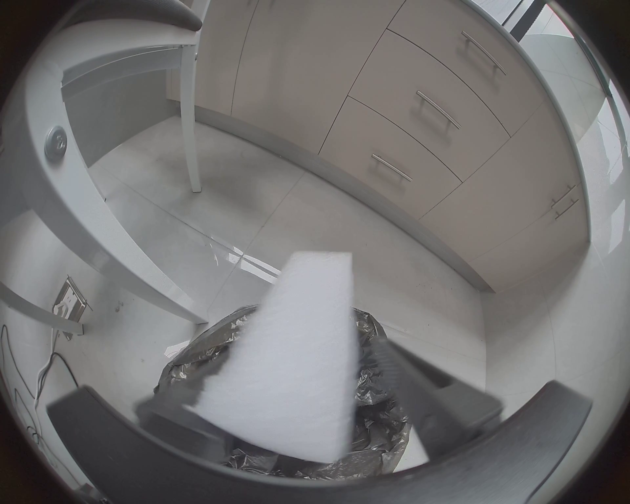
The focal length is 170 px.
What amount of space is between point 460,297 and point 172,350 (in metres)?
1.134

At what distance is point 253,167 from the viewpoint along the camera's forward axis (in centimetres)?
56.3

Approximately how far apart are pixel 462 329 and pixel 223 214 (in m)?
1.066

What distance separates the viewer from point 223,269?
1.208ft

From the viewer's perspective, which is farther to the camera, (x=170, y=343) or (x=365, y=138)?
(x=365, y=138)

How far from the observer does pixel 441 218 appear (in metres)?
0.549

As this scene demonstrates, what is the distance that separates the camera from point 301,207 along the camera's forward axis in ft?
1.813

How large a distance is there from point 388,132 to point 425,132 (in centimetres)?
10.6

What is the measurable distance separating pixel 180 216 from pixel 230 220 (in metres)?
0.139

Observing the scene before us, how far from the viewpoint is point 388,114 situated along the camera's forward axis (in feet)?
1.218

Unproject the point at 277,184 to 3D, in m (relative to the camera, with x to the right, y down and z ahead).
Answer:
(-0.130, -0.238, 0.563)

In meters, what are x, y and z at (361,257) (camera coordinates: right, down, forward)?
(0.156, 0.015, 0.550)

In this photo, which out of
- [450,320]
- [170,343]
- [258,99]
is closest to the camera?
[170,343]

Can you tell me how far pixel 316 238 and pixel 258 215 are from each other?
0.185 meters

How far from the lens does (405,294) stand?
550 millimetres

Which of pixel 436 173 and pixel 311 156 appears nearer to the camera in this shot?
pixel 436 173

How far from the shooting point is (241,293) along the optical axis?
36.0cm

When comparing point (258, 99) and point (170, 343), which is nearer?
point (170, 343)

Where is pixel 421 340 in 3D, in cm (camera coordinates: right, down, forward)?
(36.2, 29.6, 48.1)

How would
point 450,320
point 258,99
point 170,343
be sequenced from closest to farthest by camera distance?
point 170,343
point 258,99
point 450,320

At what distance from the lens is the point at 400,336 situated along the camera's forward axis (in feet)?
1.506

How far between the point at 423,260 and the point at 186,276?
858 mm

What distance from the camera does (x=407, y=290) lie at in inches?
22.16
